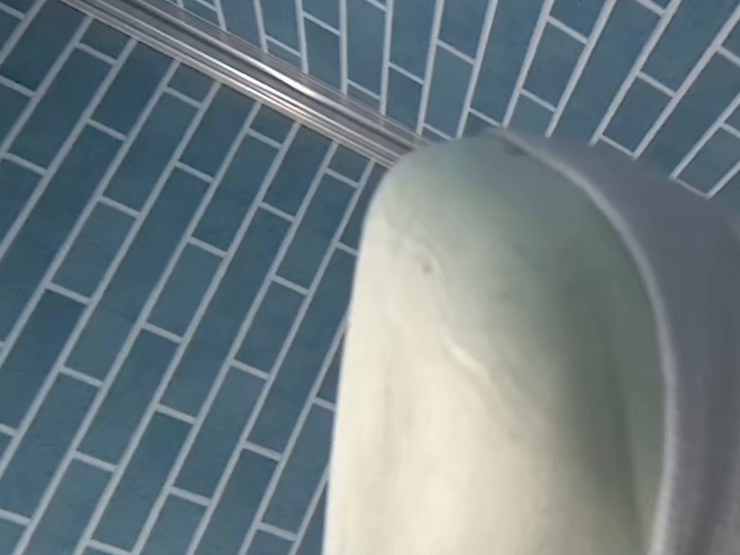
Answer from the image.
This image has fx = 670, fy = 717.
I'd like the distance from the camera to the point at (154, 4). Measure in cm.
84.4 cm

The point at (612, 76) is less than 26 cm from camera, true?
No

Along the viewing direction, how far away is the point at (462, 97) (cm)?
71.7 cm

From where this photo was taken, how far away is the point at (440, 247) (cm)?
7.1 cm

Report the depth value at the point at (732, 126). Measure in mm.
550 mm

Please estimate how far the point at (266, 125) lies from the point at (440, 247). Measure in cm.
77.8 cm

